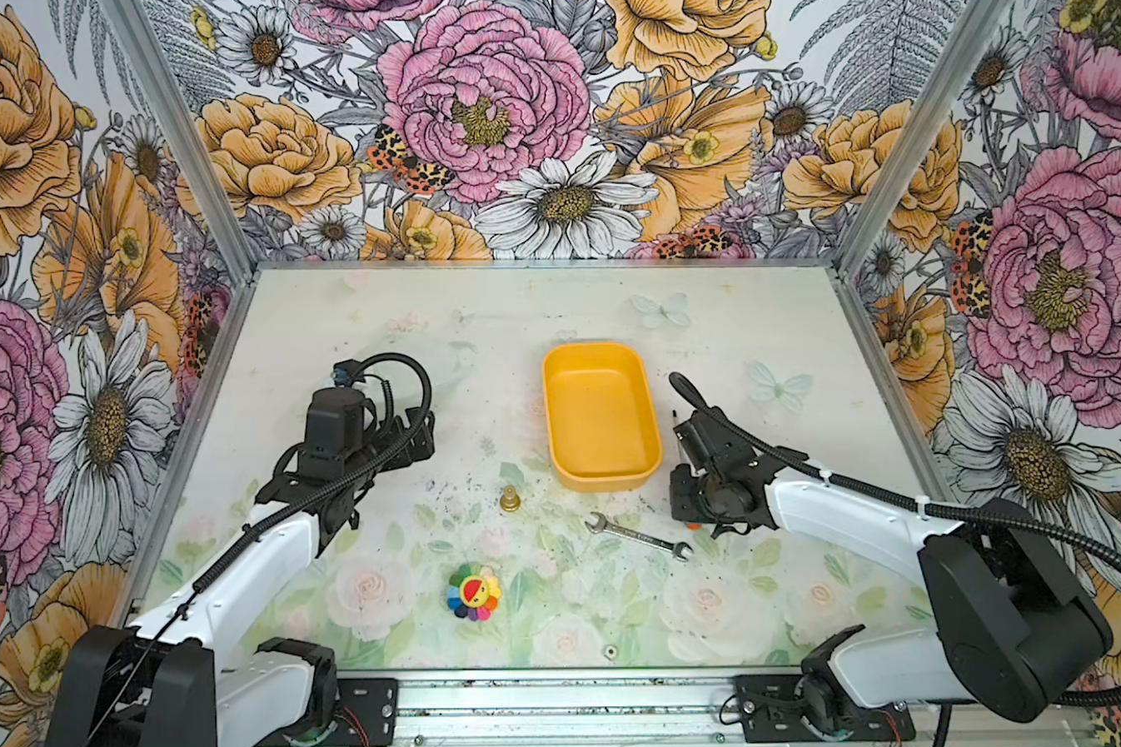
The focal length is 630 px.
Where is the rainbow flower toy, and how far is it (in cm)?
(475, 590), 83.3 cm
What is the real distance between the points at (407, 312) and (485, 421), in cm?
27.1
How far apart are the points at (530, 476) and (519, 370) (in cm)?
19.8
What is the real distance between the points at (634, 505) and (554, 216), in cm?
55.2
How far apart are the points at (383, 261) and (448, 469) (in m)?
0.51
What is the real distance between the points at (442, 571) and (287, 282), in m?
0.66
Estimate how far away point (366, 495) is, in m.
0.77
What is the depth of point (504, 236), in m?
1.23
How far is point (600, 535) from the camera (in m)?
0.90
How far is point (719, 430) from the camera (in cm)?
66.6
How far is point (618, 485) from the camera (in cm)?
94.1
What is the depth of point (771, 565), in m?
0.87
